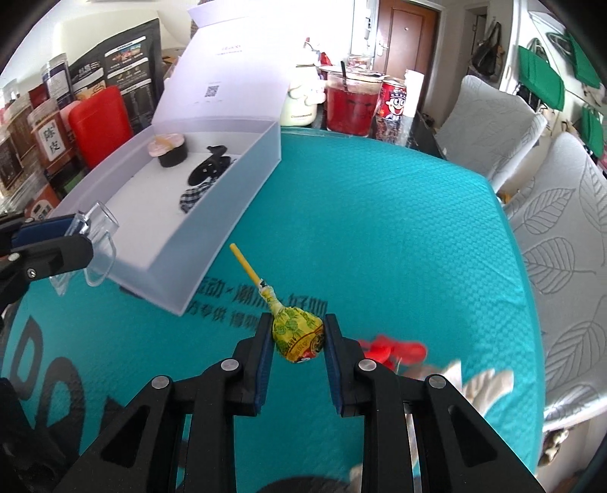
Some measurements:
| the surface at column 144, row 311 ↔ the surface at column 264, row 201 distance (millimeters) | 156 |
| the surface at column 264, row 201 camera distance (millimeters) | 232 |
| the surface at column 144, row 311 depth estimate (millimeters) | 158 |
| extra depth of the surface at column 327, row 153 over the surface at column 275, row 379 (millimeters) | 152 |
